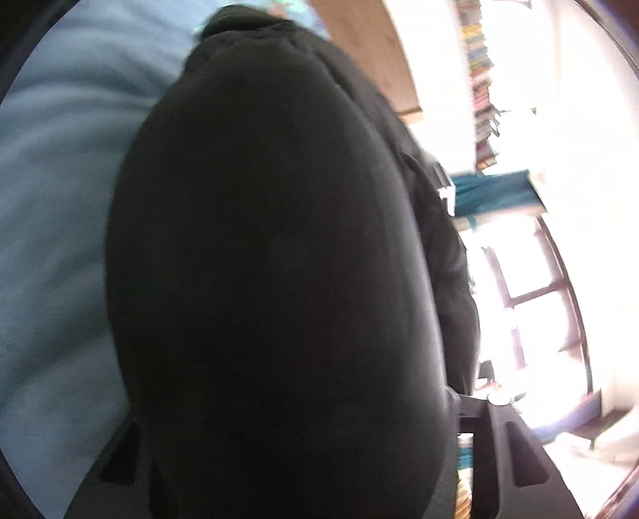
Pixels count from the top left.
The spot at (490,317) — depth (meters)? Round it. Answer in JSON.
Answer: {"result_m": 1.7}
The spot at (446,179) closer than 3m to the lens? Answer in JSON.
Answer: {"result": true}
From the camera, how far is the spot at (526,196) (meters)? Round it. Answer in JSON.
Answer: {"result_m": 1.8}
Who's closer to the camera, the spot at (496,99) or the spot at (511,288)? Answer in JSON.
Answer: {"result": "spot at (496,99)"}
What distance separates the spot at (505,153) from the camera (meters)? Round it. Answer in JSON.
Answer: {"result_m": 1.7}
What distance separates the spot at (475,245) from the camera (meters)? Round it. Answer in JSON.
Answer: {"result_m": 2.1}
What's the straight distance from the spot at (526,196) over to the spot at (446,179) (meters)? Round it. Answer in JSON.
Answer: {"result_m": 1.1}
